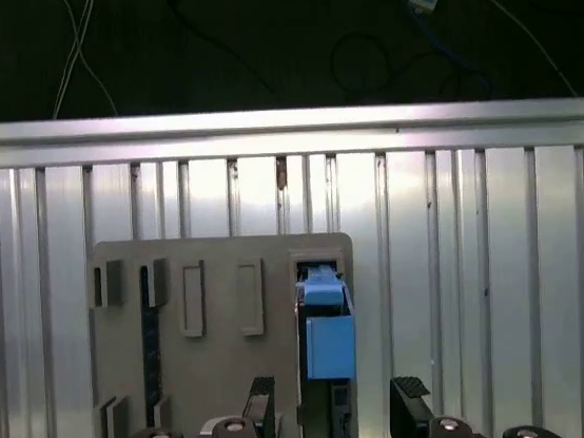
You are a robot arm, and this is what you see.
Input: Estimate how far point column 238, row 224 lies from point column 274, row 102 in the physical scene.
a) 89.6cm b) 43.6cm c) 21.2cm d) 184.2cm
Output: a
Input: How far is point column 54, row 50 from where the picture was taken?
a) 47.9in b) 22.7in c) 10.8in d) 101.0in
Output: a
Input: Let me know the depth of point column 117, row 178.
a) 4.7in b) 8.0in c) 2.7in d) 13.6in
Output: d
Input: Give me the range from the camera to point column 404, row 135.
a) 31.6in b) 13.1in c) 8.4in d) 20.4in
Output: b
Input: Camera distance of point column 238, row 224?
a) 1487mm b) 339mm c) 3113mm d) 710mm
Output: b
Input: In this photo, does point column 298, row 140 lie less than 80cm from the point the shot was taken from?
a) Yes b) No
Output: a
